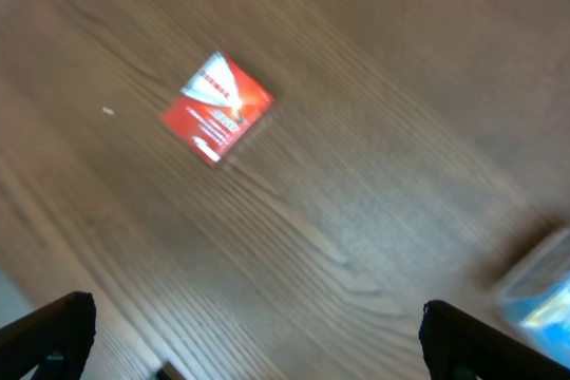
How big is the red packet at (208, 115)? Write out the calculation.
Actual span ≈ 8.4 cm
Endpoints: (186, 140), (246, 74)
Span in the image = √((246 - 186)² + (140 - 74)²) = 89 px
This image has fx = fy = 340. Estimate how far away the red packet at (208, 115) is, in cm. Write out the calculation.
Distance from the camera = focal length · actual span / span in the image = 340 · 8.4 / 89 = 32.1 cm
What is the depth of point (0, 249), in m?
0.360
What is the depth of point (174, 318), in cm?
33.9
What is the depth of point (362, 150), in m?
0.337
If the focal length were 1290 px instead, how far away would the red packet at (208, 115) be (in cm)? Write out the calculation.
Distance from the camera = focal length · actual span / span in the image = 1290 · 8.4 / 89 = 121.8 cm
